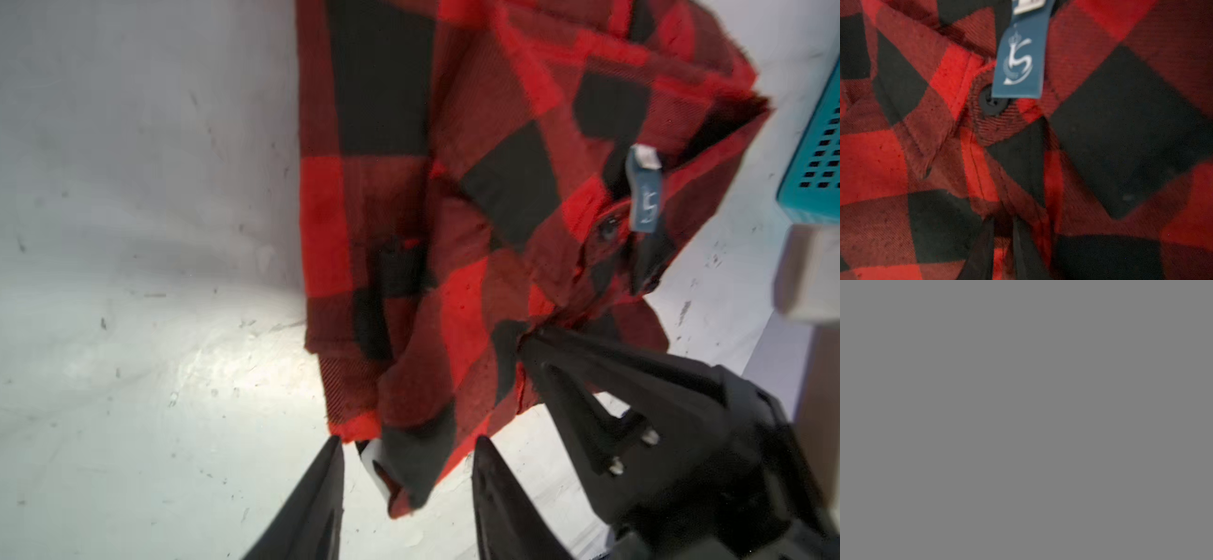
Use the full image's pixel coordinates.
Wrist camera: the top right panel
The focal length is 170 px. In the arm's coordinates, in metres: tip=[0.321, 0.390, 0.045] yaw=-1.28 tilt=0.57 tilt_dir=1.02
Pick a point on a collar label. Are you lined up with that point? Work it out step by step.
Collar label: pixel (1022, 52)
Going straight down, the gripper lands at: (1000, 226)
Offset right in the picture ≈ 0.019 m
Offset up in the picture ≈ 0.078 m
Picture right, in the arm's axes = (cos(yaw), sin(yaw)) = (cos(-1.28), sin(-1.28)) = (0.287, -0.958)
Picture up, in the arm's axes = (-sin(yaw), cos(yaw)) = (0.958, 0.287)
Move = offset right · picture right + offset up · picture up = 0.019 · (0.287, -0.958) + 0.078 · (0.958, 0.287) = (0.080, 0.004) m
New position = tip + move = (0.321, 0.390) + (0.080, 0.004) = (0.401, 0.394) m
Distance to move = √(0.080² + 0.004²) = 0.080 m
Lined up (within 0.02 m)? 0.080 ≥ 0.02, so no
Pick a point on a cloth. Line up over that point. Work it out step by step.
Cloth: pixel (867, 165)
Going straight down, the gripper lands at: (1000, 226)
Offset right in the picture ≈ -0.077 m
Offset up in the picture ≈ 0.030 m
Picture right, in the arm's axes = (cos(yaw), sin(yaw)) = (cos(-1.28), sin(-1.28)) = (0.287, -0.958)
Picture up, in the arm's axes = (-sin(yaw), cos(yaw)) = (0.958, 0.287)
Move = offset right · picture right + offset up · picture up = -0.077 · (0.287, -0.958) + 0.030 · (0.958, 0.287) = (0.007, 0.082) m
New position = tip + move = (0.321, 0.390) + (0.007, 0.082) = (0.328, 0.472) m
Distance to move = √(0.007² + 0.082²) = 0.082 m
Lined up before the move (within 0.02 m)? 0.082 ≥ 0.02, so no
